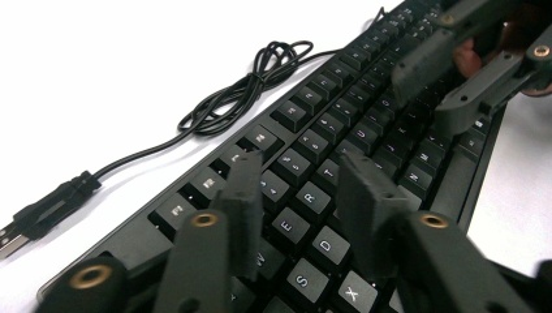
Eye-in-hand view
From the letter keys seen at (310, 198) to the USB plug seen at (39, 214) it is 12.1 centimeters.
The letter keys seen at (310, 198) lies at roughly 13.7 centimeters from the camera.
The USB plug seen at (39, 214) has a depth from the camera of 12.3 centimeters.
